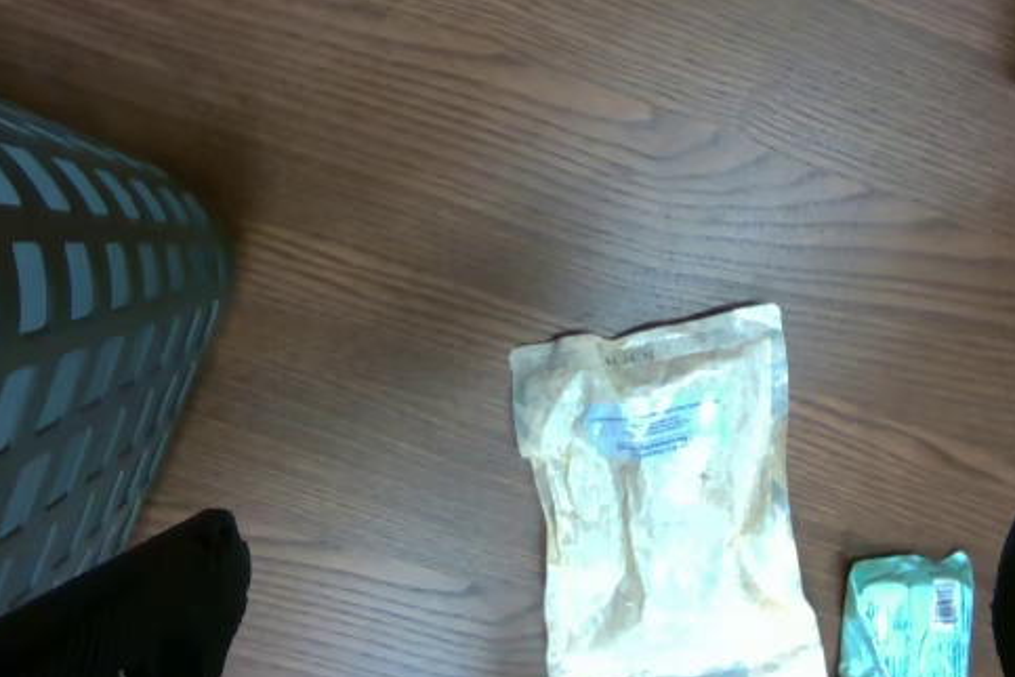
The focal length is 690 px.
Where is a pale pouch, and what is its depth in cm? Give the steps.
Position in the image: (652, 408)
Edge pixels: (549, 528), (787, 497)
Size in pixels = sqrt((787 - 549)^2 + (528 - 497)^2) = 240 px
Physical size: about 13.4 cm
Distance from the camera = focal length * physical size / size in pixels = 690 * 13.4 / 240 = 38.5 cm
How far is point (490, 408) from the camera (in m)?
0.38
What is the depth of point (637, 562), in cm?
37.3
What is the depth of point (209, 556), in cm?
8.7
